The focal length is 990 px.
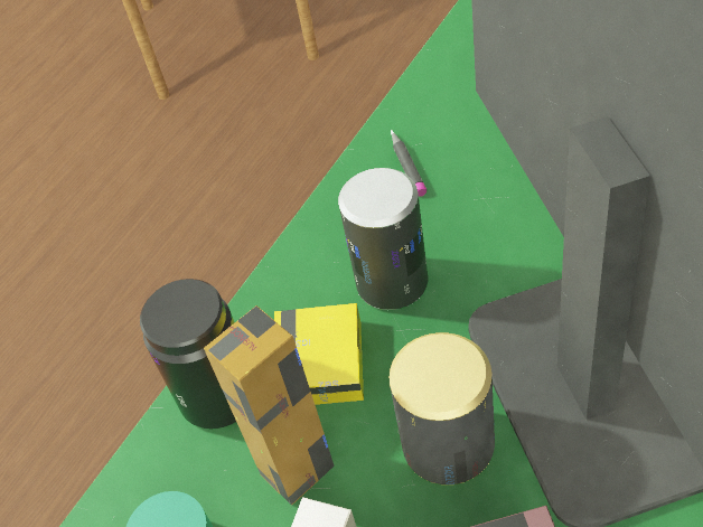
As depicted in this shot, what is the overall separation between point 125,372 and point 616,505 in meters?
1.346

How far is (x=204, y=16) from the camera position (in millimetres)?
2605

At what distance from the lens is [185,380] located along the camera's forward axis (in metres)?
0.767

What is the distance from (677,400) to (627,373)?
15.5 cm

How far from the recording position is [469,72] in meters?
1.069

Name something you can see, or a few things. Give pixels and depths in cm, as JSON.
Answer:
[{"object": "can", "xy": [384, 237], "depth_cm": 80.2}, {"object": "box", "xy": [271, 402], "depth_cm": 67.5}, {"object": "marker", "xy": [408, 163], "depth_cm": 97.8}]

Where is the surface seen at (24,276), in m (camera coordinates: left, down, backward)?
(0.701, 0.029, -2.111)

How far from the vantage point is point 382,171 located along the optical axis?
824 mm

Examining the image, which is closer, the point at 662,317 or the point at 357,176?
the point at 662,317

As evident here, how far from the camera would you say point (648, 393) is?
0.787m

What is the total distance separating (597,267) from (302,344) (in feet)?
0.957

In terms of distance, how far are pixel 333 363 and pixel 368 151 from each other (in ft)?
0.909

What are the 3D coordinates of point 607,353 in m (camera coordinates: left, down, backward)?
(-0.185, 0.065, -0.711)

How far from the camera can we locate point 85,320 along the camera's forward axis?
2013 mm

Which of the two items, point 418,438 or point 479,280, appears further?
point 479,280

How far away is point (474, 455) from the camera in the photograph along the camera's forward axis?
29.19 inches

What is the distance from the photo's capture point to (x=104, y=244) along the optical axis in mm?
2139

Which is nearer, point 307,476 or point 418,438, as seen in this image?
point 418,438
